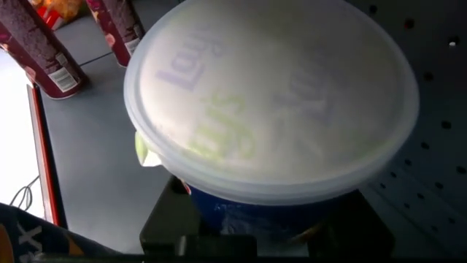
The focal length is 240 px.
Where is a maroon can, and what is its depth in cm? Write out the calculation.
Position in the image: (30, 42)
Endpoints: (18, 62), (53, 34)
Size in pixels = √((53 − 18)² + (62 − 34)²) = 45 px
Physical size ≈ 6.0 cm
Depth = focal length × physical size / size in pixels = 240 × 6.0 / 45 = 32.0 cm
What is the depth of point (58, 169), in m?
0.305
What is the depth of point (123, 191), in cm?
27.9
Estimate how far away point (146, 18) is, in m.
0.536
